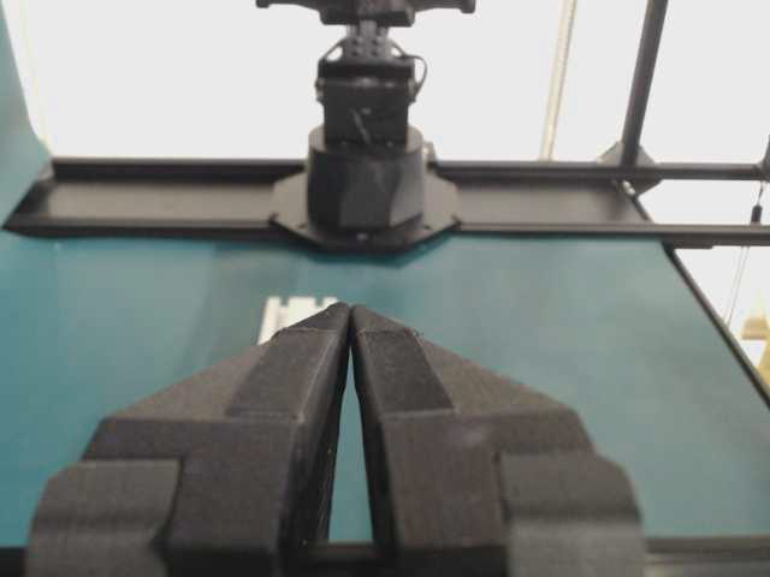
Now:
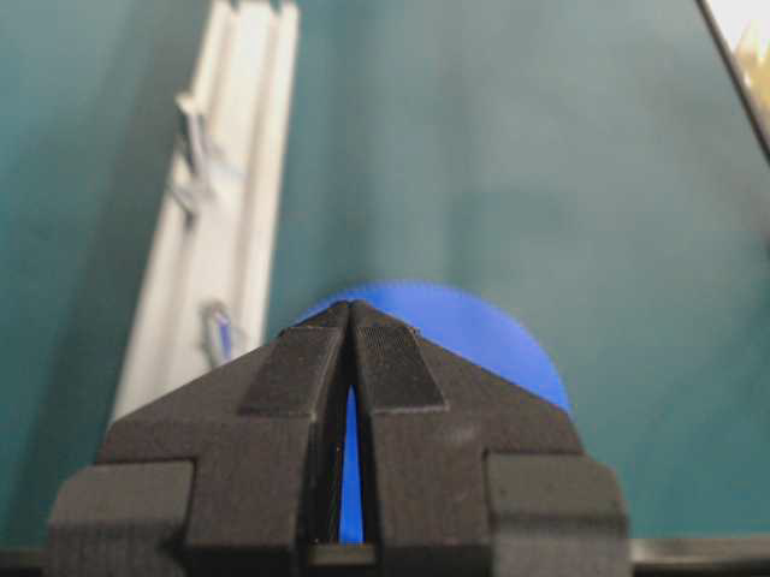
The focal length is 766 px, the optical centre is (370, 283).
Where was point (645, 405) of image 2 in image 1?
out of view
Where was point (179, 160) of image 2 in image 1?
hidden
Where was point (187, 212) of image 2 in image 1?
hidden
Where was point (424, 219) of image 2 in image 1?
hidden
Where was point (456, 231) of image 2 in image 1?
hidden
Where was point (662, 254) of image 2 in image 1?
[677, 486]
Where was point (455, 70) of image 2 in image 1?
[472, 341]
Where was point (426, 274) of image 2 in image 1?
hidden
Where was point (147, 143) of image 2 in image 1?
hidden
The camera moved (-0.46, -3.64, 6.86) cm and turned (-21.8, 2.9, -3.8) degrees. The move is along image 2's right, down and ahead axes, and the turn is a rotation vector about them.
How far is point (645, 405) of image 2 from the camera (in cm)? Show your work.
Match in image 1: out of view, so can't triangulate
Depth ≈ 42.5 cm
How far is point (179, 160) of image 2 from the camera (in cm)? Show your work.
Match in image 1: hidden, so can't triangulate
Depth ≈ 46.4 cm
